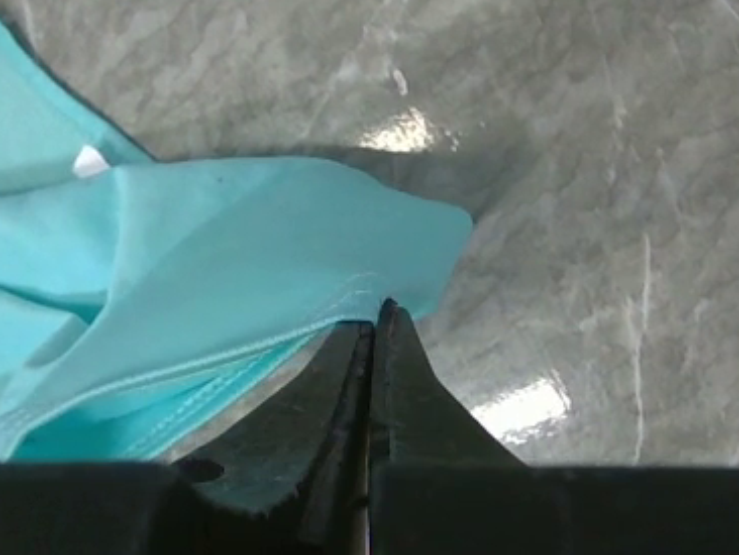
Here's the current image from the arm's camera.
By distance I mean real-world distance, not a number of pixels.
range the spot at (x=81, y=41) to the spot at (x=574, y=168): 202 mm
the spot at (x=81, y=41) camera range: 319 mm
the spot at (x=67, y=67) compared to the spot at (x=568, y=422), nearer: the spot at (x=568, y=422)
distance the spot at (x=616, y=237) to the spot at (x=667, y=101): 47 mm
